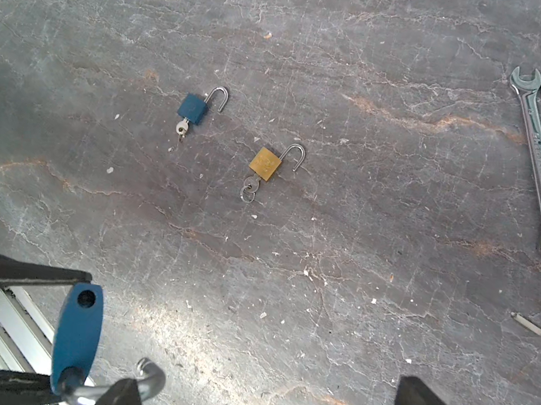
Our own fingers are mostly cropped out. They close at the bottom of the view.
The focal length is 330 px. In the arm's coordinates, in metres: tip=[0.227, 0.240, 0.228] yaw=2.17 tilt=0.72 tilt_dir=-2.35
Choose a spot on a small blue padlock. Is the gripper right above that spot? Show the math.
Small blue padlock: at (192, 110)
Going straight down, the gripper lands at: (305, 330)
Offset right in the image ~ -0.112 m
Offset up in the image ~ 0.210 m
Image right, in the arm's axes = (cos(yaw), sin(yaw)) = (cos(2.17), sin(2.17)) = (-0.564, 0.826)
Image up, in the arm's axes = (-sin(yaw), cos(yaw)) = (-0.826, -0.564)
Move = offset right * image right + offset up * image up = -0.112 * (-0.564, 0.826) + 0.210 * (-0.826, -0.564) = (-0.110, -0.211) m
New position = tip + move = (0.227, 0.240) + (-0.110, -0.211) = (0.117, 0.029) m
Distance to move = sqrt((-0.110)**2 + (-0.211)**2) = 0.238 m
Lined up (within 0.02 m)? 0.238 >= 0.02, so no
